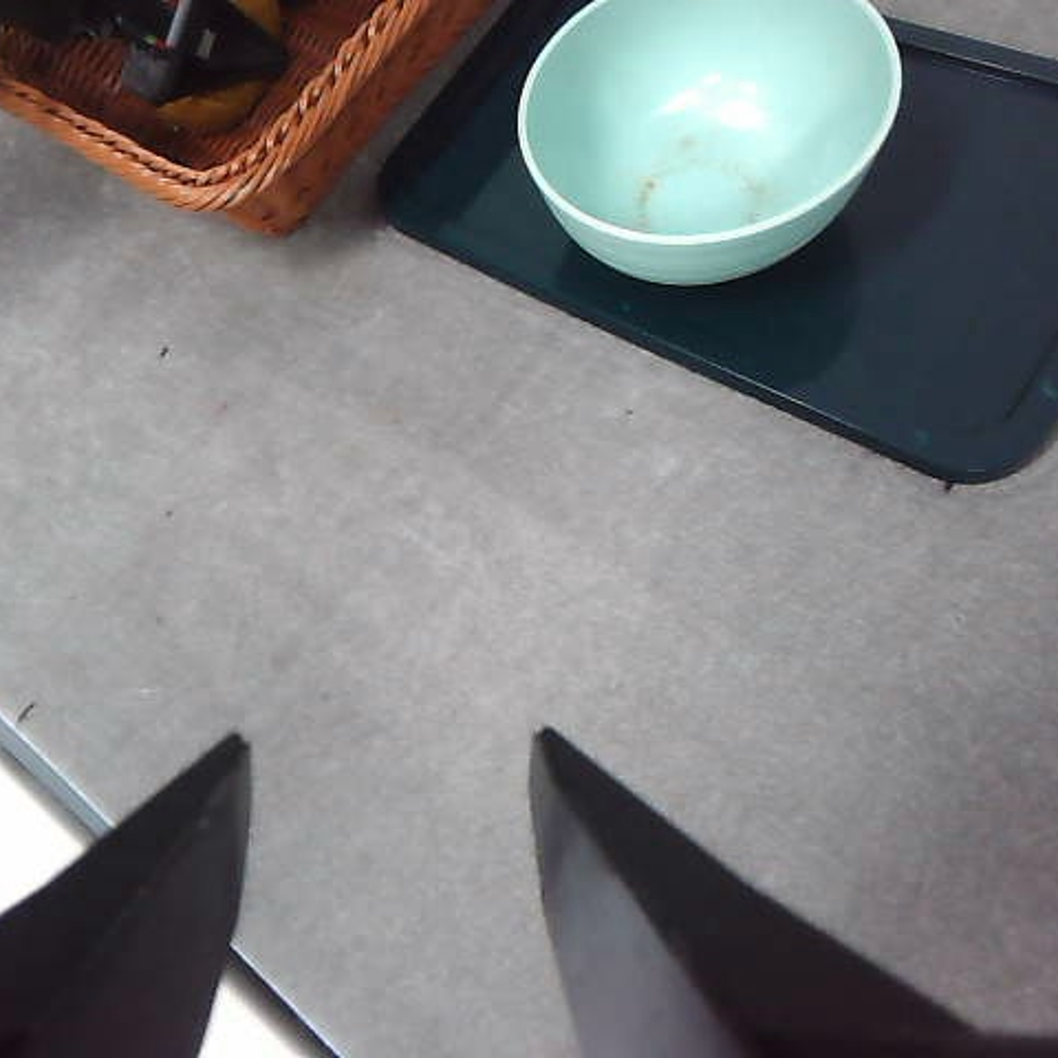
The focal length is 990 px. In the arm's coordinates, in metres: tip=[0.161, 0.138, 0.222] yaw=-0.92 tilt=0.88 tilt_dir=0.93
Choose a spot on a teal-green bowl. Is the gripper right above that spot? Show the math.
Teal-green bowl: pixel (699, 133)
Spot straight below the gripper: (594, 920)
Gap right in the image ≈ 0.066 m
Gap up in the image ≈ 0.279 m
Image right, in the arm's axes = (cos(yaw), sin(yaw)) = (cos(-0.92), sin(-0.92)) = (0.606, -0.796)
Image up, in the arm's axes = (-sin(yaw), cos(yaw)) = (0.796, 0.606)
Move = gap right × image right + gap up × image up = 0.066 × (0.606, -0.796) + 0.279 × (0.796, 0.606) = (0.262, 0.117) m
New position = tip + move = (0.161, 0.138) + (0.262, 0.117) = (0.423, 0.255) m
Length of the move = √(0.262² + 0.117²) = 0.287 m
Lined up (within 0.02 m)? 0.287 ≥ 0.02, so no
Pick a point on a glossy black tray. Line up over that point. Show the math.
Glossy black tray: pixel (913, 331)
Spot straight below the gripper: (594, 920)
Gap right in the image ≈ 0.122 m
Gap up in the image ≈ 0.181 m
Image right, in the arm's axes = (cos(yaw), sin(yaw)) = (cos(-0.92), sin(-0.92)) = (0.606, -0.796)
Image up, in the arm's axes = (-sin(yaw), cos(yaw)) = (0.796, 0.606)
Move = gap right × image right + gap up × image up = 0.122 × (0.606, -0.796) + 0.181 × (0.796, 0.606) = (0.218, 0.013) m
New position = tip + move = (0.161, 0.138) + (0.218, 0.013) = (0.379, 0.151) m
Length of the move = √(0.218² + 0.013²) = 0.218 m
Lined up to begin with (within 0.02 m)? 0.218 ≥ 0.02, so no
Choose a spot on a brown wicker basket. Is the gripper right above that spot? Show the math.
Brown wicker basket: pixel (360, 54)
Spot straight below the gripper: (594, 920)
Gap right in the image ≈ -0.052 m
Gap up in the image ≈ 0.298 m
Image right, in the arm's axes = (cos(yaw), sin(yaw)) = (cos(-0.92), sin(-0.92)) = (0.606, -0.796)
Image up, in the arm's axes = (-sin(yaw), cos(yaw)) = (0.796, 0.606)
Move = gap right × image right + gap up × image up = -0.052 × (0.606, -0.796) + 0.298 × (0.796, 0.606) = (0.206, 0.222) m
New position = tip + move = (0.161, 0.138) + (0.206, 0.222) = (0.367, 0.360) m
Length of the move = √(0.206² + 0.222²) = 0.303 m
Lined up (within 0.02 m)? 0.303 ≥ 0.02, so no
